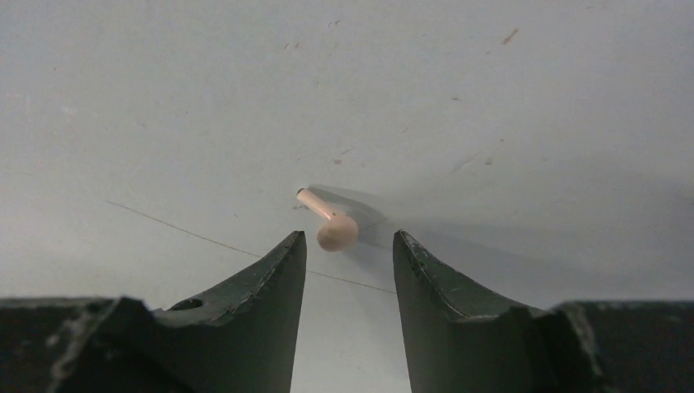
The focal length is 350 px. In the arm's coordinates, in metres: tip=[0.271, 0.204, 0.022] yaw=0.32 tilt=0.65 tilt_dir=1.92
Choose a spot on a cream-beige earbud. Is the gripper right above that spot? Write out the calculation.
Cream-beige earbud: pixel (338, 232)
Spot straight below the gripper: (349, 232)
Gap right in the picture ≈ -0.005 m
Gap up in the picture ≈ 0.000 m
Picture right, in the arm's axes = (cos(yaw), sin(yaw)) = (cos(0.32), sin(0.32)) = (0.949, 0.315)
Picture up, in the arm's axes = (-sin(yaw), cos(yaw)) = (-0.315, 0.949)
Move = gap right × picture right + gap up × picture up = -0.005 × (0.949, 0.315) + 0.000 × (-0.315, 0.949) = (-0.005, -0.002) m
Goal = tip + move = (0.271, 0.204) + (-0.005, -0.002) = (0.266, 0.202) m
Distance to move = √((-0.005)² + (-0.002)²) = 0.005 m
Lined up (within 0.02 m)? 0.005 < 0.02, so yes
